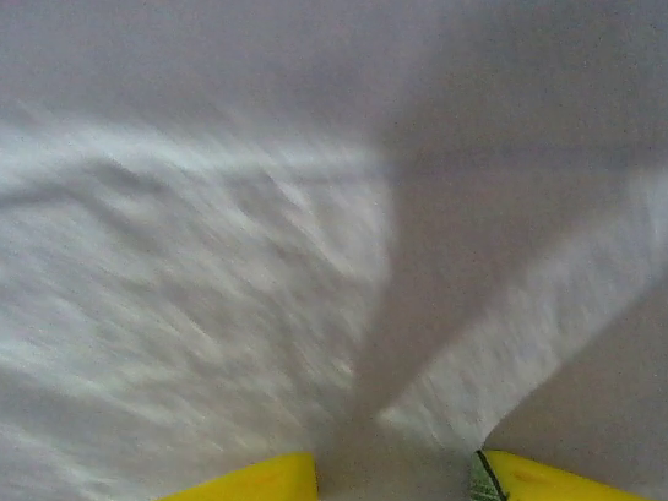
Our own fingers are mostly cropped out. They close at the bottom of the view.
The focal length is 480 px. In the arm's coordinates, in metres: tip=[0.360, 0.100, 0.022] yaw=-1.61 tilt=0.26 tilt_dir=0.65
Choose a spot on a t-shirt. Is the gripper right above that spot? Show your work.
T-shirt: pixel (246, 245)
Going straight down, the gripper lands at: (399, 458)
Gap right in the image ≈ -0.028 m
Gap up in the image ≈ 0.044 m
Image right, in the arm's axes = (cos(yaw), sin(yaw)) = (cos(-1.61), sin(-1.61)) = (-0.039, -0.999)
Image up, in the arm's axes = (-sin(yaw), cos(yaw)) = (0.999, -0.039)
Move = gap right × image right + gap up × image up = -0.028 × (-0.039, -0.999) + 0.044 × (0.999, -0.039) = (0.045, 0.026) m
Target = tip + move = (0.360, 0.100) + (0.045, 0.026) = (0.405, 0.126) m
Length of the move = √(0.045² + 0.026²) = 0.052 m
Lined up (within 0.02 m)? 0.052 ≥ 0.02, so no
